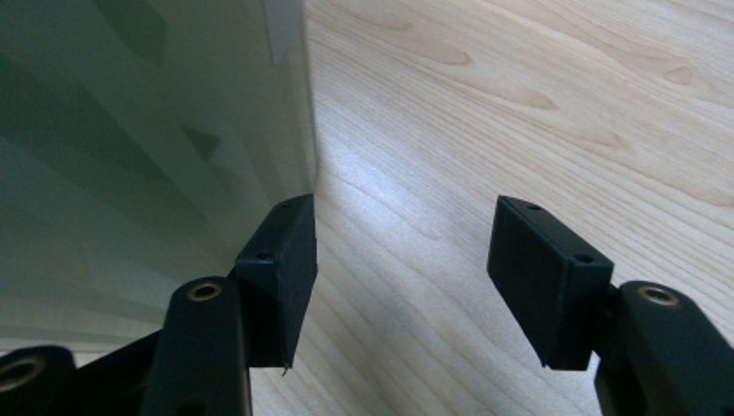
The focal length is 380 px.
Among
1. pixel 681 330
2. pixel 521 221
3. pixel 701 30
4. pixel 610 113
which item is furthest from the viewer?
pixel 701 30

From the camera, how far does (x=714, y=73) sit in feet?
0.622

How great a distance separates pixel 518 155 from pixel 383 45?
0.097 metres

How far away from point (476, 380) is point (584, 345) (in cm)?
6.6

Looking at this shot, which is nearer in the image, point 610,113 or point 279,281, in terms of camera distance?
point 279,281

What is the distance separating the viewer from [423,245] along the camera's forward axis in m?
0.154

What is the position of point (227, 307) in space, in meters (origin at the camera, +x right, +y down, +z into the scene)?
(-0.023, 0.016, 0.061)

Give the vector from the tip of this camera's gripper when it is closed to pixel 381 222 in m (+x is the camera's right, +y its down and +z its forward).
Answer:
(-0.002, 0.000, 0.048)

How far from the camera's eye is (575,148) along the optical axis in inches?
6.81

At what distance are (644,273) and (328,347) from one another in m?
0.125

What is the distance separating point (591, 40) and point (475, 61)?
0.217 feet

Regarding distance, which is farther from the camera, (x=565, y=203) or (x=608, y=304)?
(x=565, y=203)

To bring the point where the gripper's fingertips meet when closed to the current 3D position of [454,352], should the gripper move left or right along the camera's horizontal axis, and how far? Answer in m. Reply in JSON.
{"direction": "right", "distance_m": 0.023}

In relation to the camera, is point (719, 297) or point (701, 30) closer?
point (719, 297)

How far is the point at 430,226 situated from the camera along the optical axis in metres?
0.158

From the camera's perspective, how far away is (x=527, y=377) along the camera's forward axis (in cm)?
13.0

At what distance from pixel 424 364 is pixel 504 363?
28 mm

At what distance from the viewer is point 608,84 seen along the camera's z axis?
0.622 ft

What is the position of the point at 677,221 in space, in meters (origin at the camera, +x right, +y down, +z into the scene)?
(0.128, 0.006, 0.154)

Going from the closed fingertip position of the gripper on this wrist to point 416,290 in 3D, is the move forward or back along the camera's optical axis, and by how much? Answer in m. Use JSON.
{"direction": "forward", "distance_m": 0.034}

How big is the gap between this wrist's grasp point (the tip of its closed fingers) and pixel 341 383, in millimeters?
61

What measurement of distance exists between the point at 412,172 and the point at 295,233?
99 mm

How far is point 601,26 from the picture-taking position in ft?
0.687

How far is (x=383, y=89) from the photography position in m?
0.195

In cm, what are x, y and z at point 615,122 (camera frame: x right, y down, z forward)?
(11.9, -4.1, 17.9)

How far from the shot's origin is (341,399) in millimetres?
130

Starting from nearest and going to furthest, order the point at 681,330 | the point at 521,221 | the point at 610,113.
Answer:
the point at 681,330
the point at 521,221
the point at 610,113
